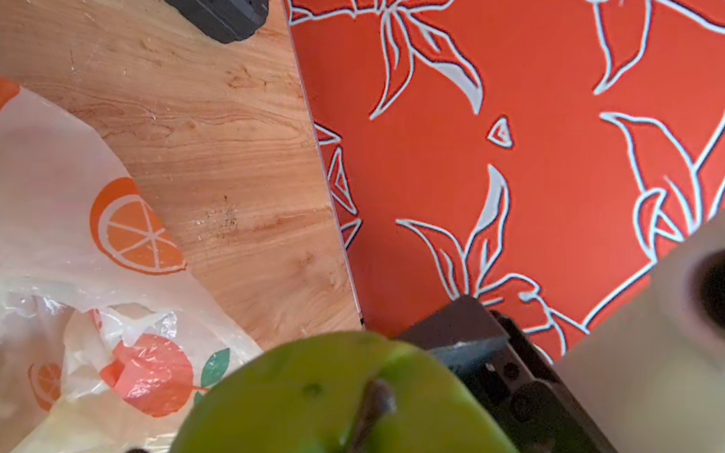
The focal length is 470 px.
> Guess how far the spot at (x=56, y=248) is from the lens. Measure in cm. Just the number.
22.2
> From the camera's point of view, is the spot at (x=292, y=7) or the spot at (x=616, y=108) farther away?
spot at (x=292, y=7)
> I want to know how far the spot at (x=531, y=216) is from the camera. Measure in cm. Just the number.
68.7
